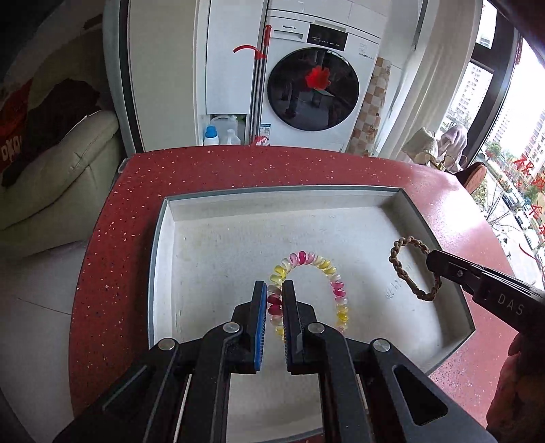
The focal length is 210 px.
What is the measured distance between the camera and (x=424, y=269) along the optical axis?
0.20m

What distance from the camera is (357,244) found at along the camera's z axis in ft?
0.71

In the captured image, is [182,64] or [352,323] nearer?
[352,323]

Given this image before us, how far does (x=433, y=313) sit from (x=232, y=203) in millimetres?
251

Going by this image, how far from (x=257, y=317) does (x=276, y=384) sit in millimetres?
92

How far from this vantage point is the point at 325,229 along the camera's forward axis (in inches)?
8.78

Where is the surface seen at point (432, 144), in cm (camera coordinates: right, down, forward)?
(62.9, -35.3, 60.6)

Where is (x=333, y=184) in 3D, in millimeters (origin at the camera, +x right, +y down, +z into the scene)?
(82, -69, 283)

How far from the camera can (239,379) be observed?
0.13 metres

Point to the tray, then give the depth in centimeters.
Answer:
[211,245], 19.5 centimeters

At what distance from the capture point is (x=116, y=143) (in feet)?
2.23

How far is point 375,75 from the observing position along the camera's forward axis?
0.84m

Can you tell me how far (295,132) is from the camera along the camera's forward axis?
3.552 ft

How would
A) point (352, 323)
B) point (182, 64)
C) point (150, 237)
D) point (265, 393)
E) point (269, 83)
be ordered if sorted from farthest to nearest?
1. point (269, 83)
2. point (182, 64)
3. point (150, 237)
4. point (352, 323)
5. point (265, 393)

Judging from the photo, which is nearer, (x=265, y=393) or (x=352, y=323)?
(x=265, y=393)

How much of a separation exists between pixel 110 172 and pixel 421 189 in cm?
104.3

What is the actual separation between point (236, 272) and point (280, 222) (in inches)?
2.86

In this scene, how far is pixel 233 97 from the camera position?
908 mm
